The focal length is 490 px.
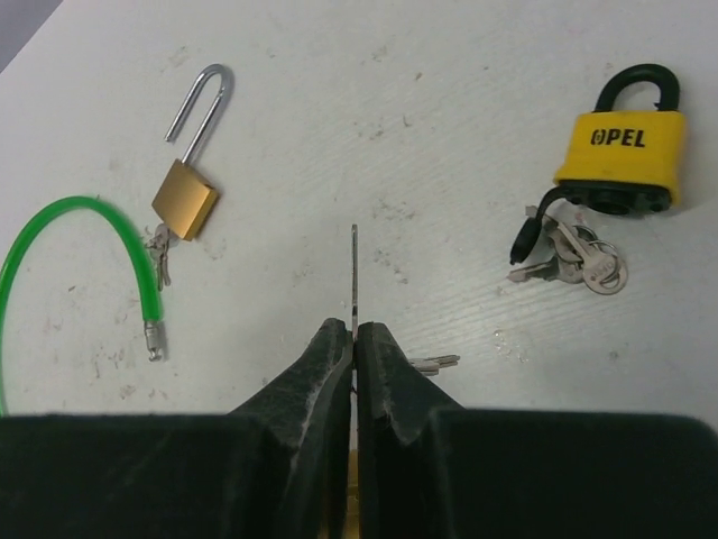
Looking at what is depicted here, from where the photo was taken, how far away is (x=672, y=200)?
20.0 centimetres

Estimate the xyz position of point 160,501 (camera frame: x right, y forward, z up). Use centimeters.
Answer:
(-1.2, 3.0, -1.4)

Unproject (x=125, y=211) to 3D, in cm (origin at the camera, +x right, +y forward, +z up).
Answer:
(-21.5, 44.7, 5.3)

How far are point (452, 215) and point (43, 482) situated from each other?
255 millimetres

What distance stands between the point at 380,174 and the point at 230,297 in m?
0.145

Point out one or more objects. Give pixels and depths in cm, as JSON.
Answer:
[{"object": "key", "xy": [353, 270], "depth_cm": 30.3}, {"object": "long-shackle brass padlock", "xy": [186, 200], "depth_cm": 37.8}, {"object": "yellow padlock", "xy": [620, 140], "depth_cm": 20.4}]

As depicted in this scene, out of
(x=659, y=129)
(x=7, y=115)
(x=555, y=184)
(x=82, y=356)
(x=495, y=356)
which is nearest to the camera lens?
(x=659, y=129)

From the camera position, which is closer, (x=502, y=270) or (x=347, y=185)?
(x=502, y=270)

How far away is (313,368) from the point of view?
101mm

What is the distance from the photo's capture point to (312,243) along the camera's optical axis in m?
0.323

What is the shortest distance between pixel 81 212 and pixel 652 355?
503 mm

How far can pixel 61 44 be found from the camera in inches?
22.08

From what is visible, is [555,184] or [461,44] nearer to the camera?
[555,184]

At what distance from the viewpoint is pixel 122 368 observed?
0.419 metres

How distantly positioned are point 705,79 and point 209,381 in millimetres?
346

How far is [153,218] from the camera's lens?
42.2cm

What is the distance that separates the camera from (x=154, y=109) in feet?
1.450

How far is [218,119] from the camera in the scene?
39.2cm
